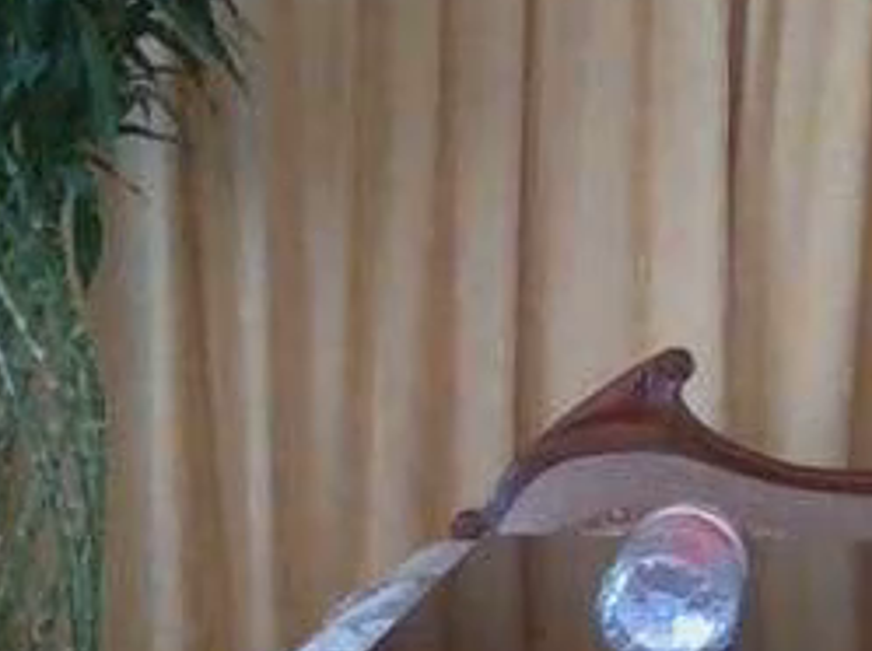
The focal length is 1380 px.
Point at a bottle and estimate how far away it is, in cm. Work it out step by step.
Pixel: (670, 596)
Edges: (623, 539), (727, 642)
Apparent size = √((727 - 623)² + (642 - 539)²) = 146 px
True size ≈ 6.7 cm
Depth = focal length × true size / apparent size = 1380 × 6.7 / 146 = 63.3 cm
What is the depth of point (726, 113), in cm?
261.2
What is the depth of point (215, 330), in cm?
272.9
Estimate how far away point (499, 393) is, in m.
2.71
